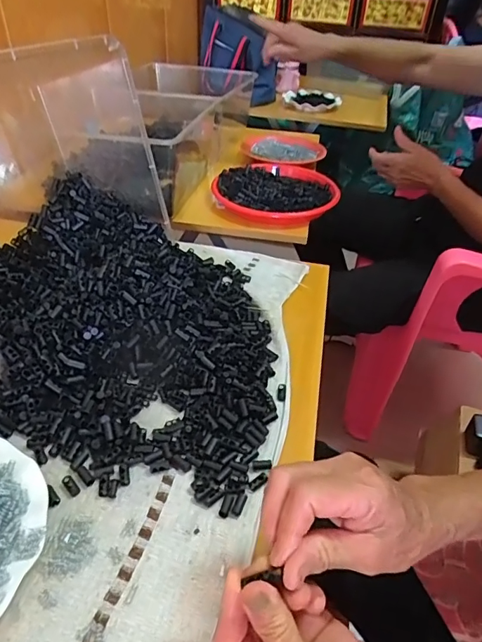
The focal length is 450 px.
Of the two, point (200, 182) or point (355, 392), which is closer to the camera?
point (200, 182)

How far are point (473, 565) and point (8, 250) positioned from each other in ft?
2.06

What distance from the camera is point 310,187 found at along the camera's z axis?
897 millimetres

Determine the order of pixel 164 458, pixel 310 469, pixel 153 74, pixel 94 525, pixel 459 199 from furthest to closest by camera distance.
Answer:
pixel 153 74 > pixel 459 199 > pixel 164 458 > pixel 94 525 > pixel 310 469

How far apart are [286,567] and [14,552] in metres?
0.21

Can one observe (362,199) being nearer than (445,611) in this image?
No

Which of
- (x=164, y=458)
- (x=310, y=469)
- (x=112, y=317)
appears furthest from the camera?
(x=112, y=317)

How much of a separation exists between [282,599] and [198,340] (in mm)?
292

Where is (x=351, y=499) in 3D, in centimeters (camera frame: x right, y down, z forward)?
(6.8, 10.9, 27.7)

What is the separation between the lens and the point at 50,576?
1.148 feet

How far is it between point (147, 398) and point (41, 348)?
121 mm

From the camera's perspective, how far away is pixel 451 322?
0.86 meters

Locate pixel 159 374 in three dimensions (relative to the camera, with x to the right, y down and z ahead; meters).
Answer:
(-0.090, 0.059, 0.499)

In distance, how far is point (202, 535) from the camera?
14.89 inches

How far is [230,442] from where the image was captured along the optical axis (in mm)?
434

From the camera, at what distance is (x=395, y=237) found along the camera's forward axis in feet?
3.42

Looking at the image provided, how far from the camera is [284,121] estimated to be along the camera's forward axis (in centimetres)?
143.8

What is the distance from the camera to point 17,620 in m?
0.33

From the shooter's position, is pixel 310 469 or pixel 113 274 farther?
pixel 113 274

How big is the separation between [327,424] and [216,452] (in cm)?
68.4

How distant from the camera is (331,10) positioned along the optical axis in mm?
1758

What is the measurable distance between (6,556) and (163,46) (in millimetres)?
1830

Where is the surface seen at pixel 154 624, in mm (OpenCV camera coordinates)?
(-62, 220, 329)
